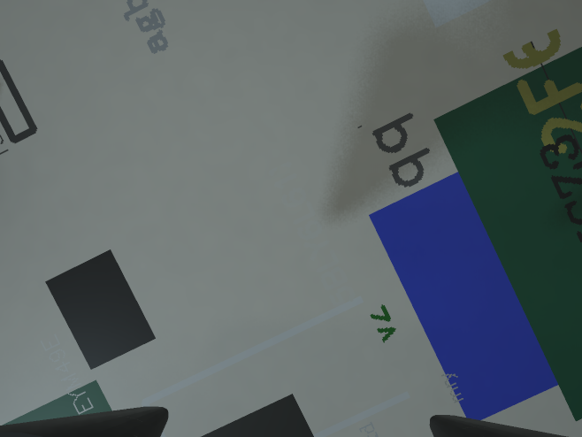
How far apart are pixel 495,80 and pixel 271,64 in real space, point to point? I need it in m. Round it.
0.08 m.
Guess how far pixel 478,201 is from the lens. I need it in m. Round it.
0.19 m.
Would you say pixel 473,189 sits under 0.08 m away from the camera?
No.
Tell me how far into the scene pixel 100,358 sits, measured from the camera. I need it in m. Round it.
0.19 m.
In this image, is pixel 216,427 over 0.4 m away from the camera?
No.
